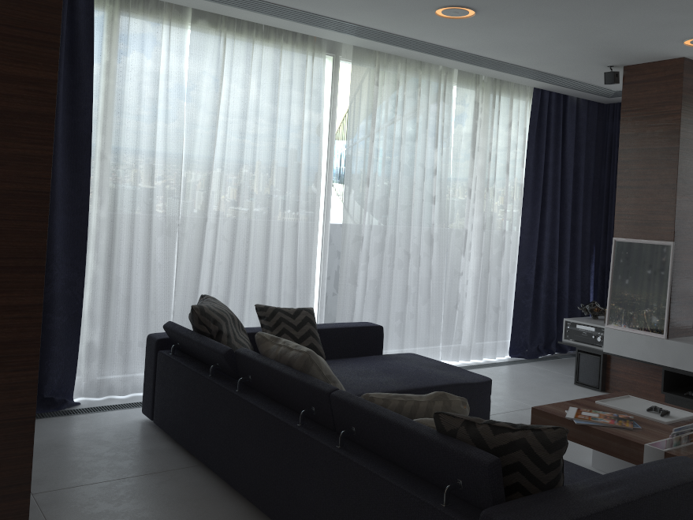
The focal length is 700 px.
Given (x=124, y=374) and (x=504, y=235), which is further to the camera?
(x=504, y=235)

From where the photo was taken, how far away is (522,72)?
18.9 feet

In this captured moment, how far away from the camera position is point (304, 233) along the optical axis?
5.26 meters

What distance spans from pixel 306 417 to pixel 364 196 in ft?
9.18

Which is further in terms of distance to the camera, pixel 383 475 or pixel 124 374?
pixel 124 374

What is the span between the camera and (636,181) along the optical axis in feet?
17.2

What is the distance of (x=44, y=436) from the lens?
379 centimetres

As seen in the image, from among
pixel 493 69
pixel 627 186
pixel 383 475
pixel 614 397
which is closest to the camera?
pixel 383 475

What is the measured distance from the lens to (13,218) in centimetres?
256

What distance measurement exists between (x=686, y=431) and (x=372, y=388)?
157 centimetres

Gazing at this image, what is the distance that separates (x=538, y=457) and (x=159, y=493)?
70.9 inches

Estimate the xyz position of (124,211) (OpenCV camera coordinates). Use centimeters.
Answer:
(-143, -32, 451)

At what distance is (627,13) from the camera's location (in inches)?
157

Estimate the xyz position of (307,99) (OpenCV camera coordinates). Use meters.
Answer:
(-0.29, -1.21, 5.15)

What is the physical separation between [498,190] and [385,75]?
5.29ft

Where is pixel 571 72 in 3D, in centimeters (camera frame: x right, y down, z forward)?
(188, -156, 566)

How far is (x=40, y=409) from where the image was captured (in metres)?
4.23

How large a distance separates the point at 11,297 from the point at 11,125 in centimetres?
63

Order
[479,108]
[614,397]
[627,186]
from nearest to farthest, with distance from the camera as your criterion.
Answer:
[614,397] → [627,186] → [479,108]

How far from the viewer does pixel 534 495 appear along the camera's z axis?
2.05 meters

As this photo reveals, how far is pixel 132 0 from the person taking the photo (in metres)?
4.39

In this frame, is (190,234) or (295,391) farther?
(190,234)

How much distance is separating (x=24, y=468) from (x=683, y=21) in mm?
4157
